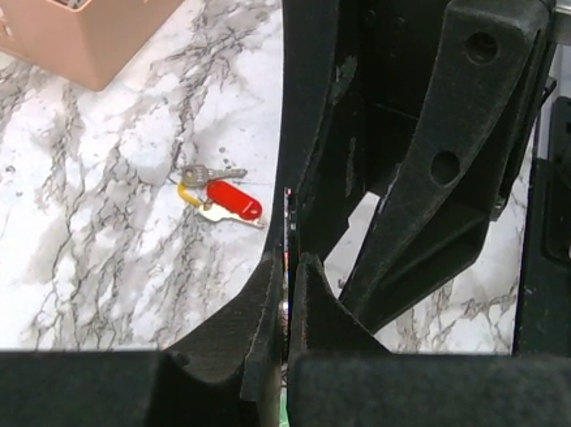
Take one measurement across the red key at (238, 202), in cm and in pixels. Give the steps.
Actual span ~ 5.0 cm
Endpoints: (208, 185), (261, 215)
Apparent span = sqrt((261 - 208)**2 + (215 - 185)**2) = 61 px
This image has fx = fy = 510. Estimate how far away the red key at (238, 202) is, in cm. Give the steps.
Depth = focal length * actual span / apparent span = 510 * 5.0 / 61 = 41.8 cm
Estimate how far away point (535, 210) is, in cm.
46.1
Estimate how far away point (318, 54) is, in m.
0.151
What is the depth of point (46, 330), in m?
0.343
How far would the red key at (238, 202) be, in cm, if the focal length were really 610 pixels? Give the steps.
Depth = focal length * actual span / apparent span = 610 * 5.0 / 61 = 50.0 cm
